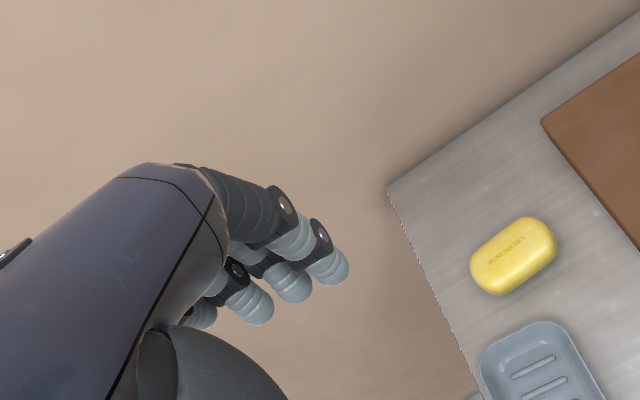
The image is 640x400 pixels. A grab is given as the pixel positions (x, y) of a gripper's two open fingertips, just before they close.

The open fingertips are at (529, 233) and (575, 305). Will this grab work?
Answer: No

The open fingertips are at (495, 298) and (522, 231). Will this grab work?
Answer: No

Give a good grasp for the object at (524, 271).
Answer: [[494, 228], [537, 295]]

